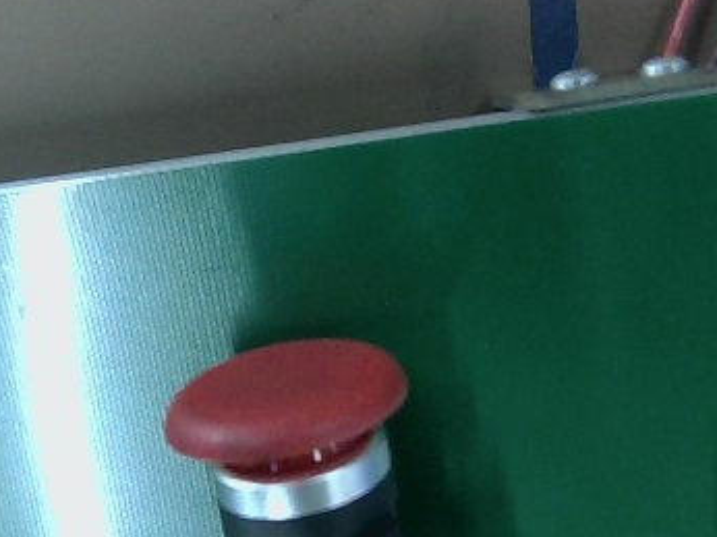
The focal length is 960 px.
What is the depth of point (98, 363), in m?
0.18
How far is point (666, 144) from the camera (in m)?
0.16
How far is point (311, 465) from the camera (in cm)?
15.4
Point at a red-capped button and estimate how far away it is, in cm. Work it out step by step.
Location: (282, 403)
Endpoints: (167, 430), (403, 375)
Size in the image = sqrt((403 - 167)^2 + (430 - 375)^2) = 242 px
Real size ≈ 4.0 cm
Depth = focal length * real size / size in the image = 960 * 4.0 / 242 = 15.9 cm
